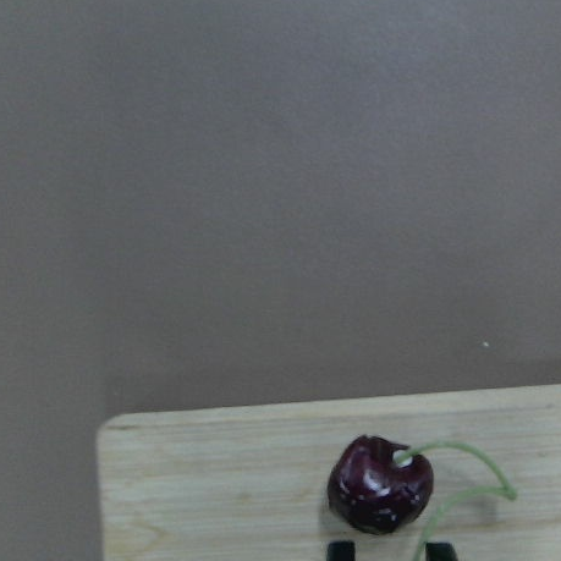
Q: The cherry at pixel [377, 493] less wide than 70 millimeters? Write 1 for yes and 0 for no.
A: 1
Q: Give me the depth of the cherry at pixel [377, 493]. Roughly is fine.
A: 159 millimeters.
